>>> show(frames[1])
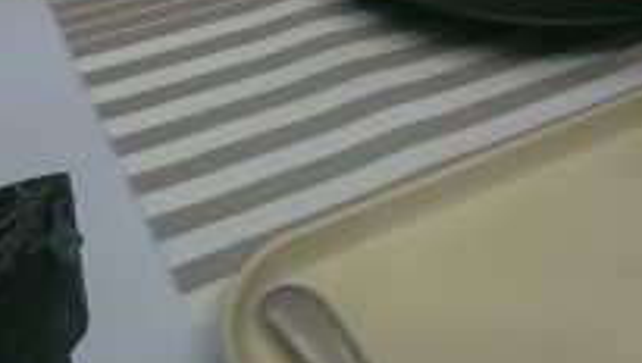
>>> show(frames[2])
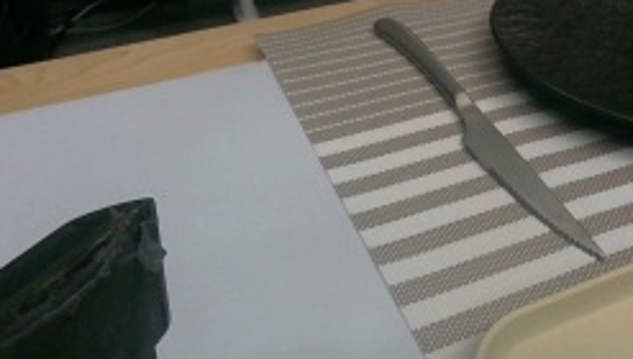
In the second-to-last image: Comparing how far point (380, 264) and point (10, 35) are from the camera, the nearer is point (380, 264).
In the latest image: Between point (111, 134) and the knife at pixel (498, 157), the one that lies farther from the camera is point (111, 134).
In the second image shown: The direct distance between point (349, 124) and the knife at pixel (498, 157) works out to 8.4 cm.
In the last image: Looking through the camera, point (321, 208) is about 26.5 cm away.
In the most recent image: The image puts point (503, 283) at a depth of 22.3 cm.
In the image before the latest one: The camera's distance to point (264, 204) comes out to 23.5 cm.
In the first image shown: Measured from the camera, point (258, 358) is 18.8 cm away.
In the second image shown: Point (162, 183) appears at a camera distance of 29.0 cm.
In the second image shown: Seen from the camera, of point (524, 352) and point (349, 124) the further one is point (349, 124).
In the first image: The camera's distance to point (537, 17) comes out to 28.6 cm.
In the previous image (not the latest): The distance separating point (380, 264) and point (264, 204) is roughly 4.8 cm.
